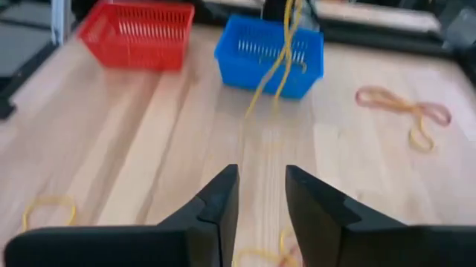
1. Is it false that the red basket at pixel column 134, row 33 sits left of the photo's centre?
no
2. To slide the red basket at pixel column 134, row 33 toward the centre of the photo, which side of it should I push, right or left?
left
